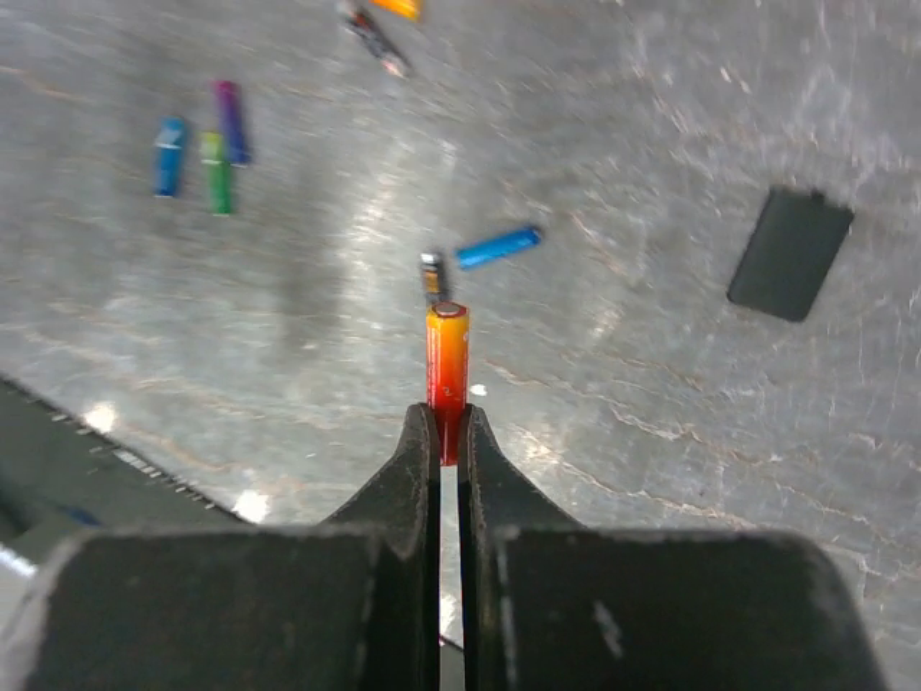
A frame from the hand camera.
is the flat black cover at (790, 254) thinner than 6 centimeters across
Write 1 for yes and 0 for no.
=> 1
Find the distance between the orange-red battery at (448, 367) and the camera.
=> 14.1 centimeters
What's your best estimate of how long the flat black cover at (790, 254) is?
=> 6.0 centimeters
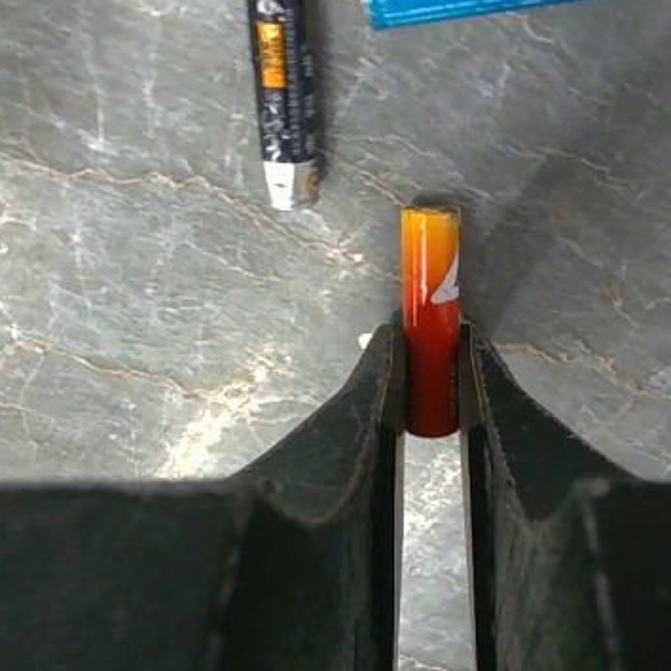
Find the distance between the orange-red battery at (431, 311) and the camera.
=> 13.6 centimeters
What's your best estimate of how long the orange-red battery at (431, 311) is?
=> 4.4 centimeters
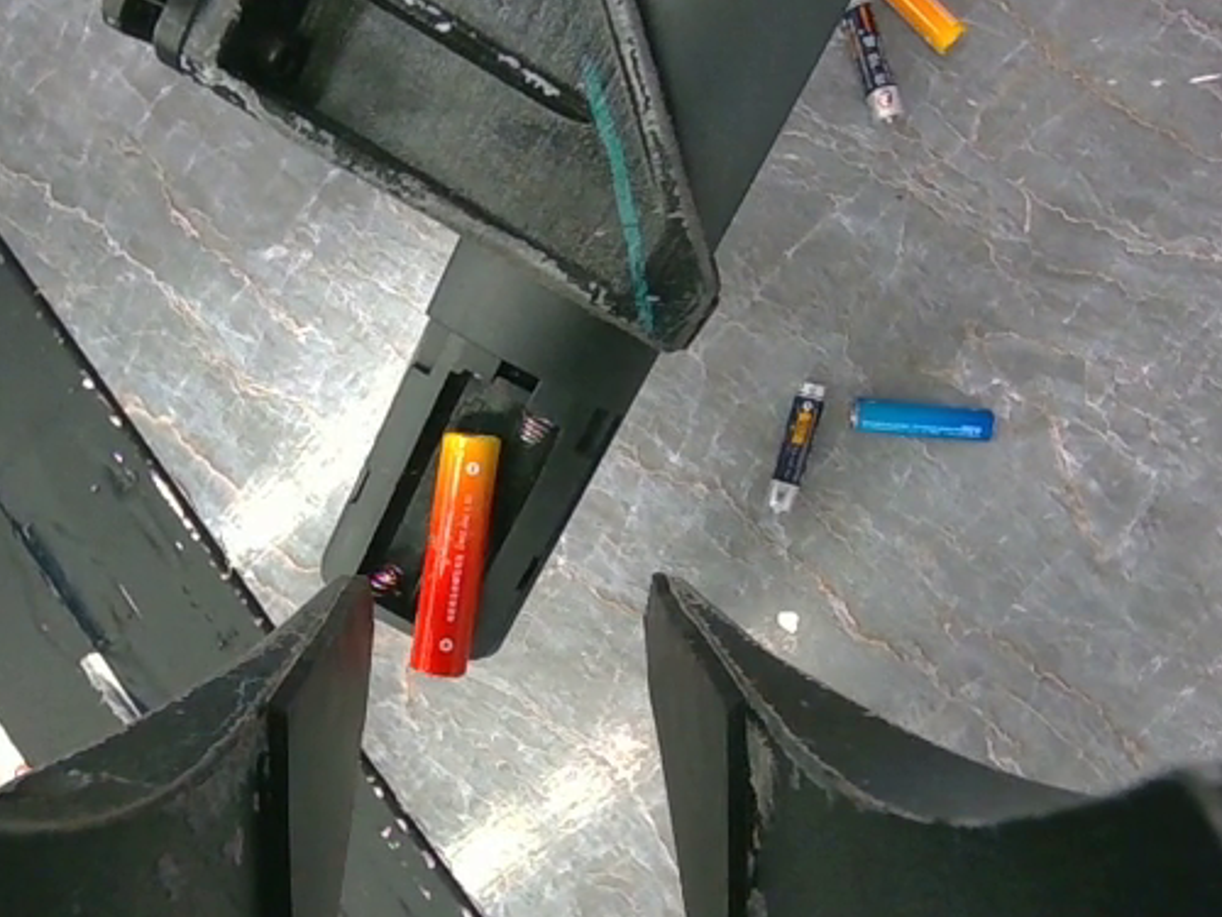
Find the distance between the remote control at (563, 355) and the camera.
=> 15.8 centimeters
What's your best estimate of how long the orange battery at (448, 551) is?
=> 4.3 centimeters
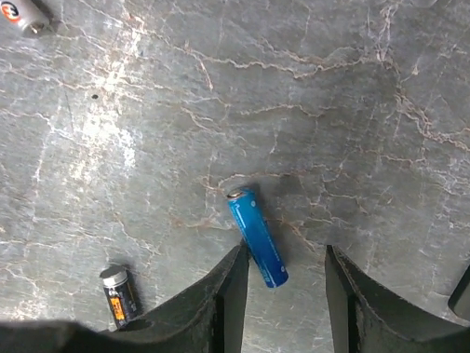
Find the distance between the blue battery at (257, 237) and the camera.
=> 14.3 centimeters
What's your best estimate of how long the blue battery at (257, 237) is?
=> 4.3 centimeters
